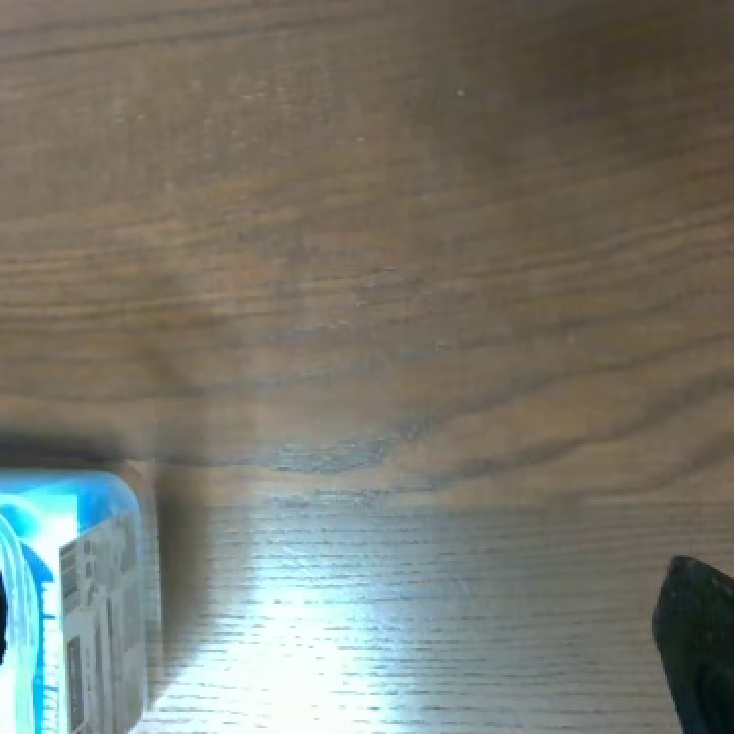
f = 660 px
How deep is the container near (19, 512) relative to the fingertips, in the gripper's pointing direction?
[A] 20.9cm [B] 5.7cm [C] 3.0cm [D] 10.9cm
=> D
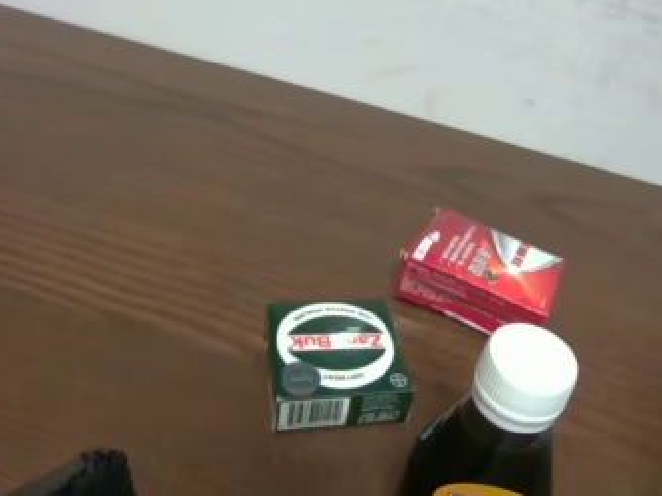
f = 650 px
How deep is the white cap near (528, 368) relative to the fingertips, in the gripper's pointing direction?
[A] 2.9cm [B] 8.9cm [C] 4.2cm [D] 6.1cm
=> B
